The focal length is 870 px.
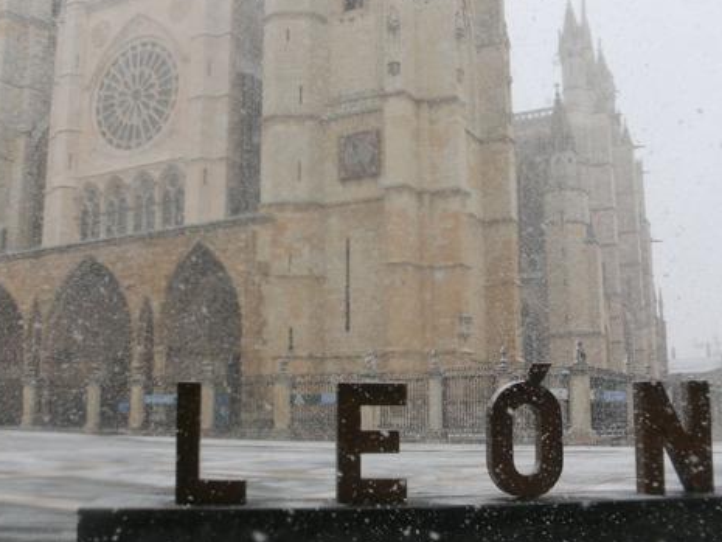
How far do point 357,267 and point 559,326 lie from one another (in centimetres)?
1198

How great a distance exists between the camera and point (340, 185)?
28464 millimetres

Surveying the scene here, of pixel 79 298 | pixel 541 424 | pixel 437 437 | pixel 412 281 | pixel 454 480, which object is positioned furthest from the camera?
pixel 79 298

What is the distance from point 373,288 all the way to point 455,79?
23.8ft

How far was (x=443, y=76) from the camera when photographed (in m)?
28.3

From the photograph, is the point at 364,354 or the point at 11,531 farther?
the point at 364,354

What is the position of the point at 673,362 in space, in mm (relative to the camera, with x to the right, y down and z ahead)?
(27401, 8041, 76390)

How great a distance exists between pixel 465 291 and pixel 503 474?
22717mm

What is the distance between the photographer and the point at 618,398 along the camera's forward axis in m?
22.5

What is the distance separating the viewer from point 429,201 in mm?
27737

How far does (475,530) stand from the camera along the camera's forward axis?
4412mm

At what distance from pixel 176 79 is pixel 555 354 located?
18924 millimetres

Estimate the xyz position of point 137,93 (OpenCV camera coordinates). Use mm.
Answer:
(-9163, -7255, 35666)

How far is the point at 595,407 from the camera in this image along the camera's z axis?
2247 cm

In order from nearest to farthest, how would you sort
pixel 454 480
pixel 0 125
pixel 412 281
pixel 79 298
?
1. pixel 454 480
2. pixel 412 281
3. pixel 79 298
4. pixel 0 125

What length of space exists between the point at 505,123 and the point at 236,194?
10.3m

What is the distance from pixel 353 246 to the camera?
27917 millimetres

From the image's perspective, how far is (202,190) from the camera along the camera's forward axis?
32189mm

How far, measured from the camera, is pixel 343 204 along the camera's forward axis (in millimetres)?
28250

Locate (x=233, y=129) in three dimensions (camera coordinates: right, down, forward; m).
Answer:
(-4.81, -5.34, 32.88)

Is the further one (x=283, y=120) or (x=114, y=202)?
(x=114, y=202)

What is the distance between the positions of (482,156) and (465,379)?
1057 centimetres

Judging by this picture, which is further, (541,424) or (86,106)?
(86,106)
